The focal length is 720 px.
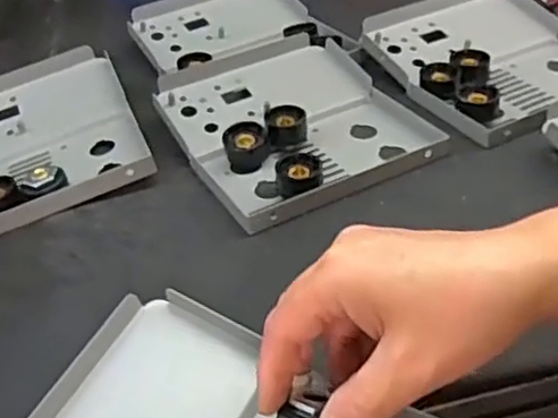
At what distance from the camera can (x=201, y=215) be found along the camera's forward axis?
462 mm

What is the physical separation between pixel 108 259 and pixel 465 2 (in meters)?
0.400

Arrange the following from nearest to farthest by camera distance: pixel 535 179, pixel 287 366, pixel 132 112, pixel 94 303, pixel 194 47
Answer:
pixel 287 366 → pixel 94 303 → pixel 535 179 → pixel 132 112 → pixel 194 47

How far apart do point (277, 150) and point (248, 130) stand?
24mm

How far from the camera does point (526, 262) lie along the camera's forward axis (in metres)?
0.264

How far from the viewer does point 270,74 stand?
575mm

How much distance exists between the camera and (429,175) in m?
0.482

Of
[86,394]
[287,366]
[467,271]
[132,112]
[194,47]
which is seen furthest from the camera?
[194,47]

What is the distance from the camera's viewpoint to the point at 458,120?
52.1 centimetres

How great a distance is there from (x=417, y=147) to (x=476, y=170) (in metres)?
0.044

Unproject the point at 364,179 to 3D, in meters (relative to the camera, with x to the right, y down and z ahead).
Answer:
(0.056, -0.019, 0.476)

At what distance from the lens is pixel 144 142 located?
0.532 metres

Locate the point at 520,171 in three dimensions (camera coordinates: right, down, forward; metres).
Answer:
(0.157, -0.025, 0.479)

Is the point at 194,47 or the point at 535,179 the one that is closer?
the point at 535,179

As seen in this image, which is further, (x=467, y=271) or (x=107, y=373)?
(x=107, y=373)

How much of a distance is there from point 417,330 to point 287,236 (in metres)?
0.186

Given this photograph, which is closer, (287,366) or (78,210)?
(287,366)

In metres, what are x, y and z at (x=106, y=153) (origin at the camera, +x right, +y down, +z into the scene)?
(-0.129, -0.041, 0.531)

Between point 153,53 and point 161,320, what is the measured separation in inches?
13.71

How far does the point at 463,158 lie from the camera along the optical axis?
49.4 centimetres

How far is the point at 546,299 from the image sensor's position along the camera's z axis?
0.858ft

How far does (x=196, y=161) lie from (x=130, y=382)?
0.197 meters

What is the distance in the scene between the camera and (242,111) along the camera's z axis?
21.43 inches
